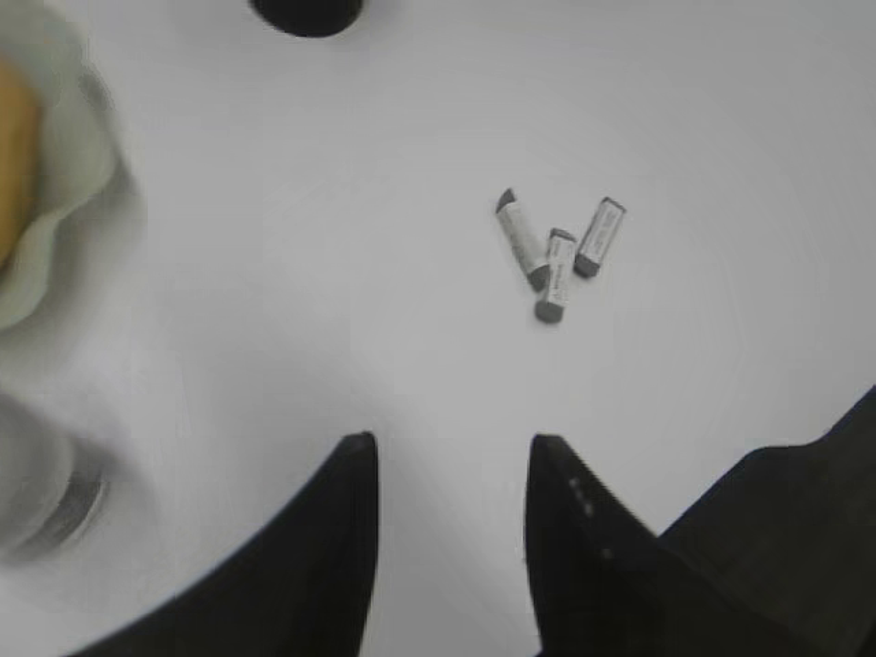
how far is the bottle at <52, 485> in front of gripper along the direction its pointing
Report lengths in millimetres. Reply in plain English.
Projected onto the approach axis, the distance from the fingertips to the bottle at <52, 485> comes to 85 mm.
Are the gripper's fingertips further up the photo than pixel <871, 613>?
Yes.
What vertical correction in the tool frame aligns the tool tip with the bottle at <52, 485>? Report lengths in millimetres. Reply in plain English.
The up/down move of the end effector in its own frame that lines it up with the bottle at <52, 485> is 63 mm down.
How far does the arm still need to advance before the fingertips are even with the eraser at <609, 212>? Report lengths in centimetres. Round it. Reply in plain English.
The approach-axis offset between the TCP and the eraser at <609, 212> is 33 cm.
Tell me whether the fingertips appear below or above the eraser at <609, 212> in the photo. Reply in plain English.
In the photo, the fingertips are below the eraser at <609, 212>.
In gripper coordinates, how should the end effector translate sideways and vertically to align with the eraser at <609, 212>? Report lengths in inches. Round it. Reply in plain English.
The in-plane displacement from the gripper axis to the eraser at <609, 212> amounts to 4 in right and 1 in down.
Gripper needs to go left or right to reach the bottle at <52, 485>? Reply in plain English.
The bottle at <52, 485> is positioned to the gripper's left.
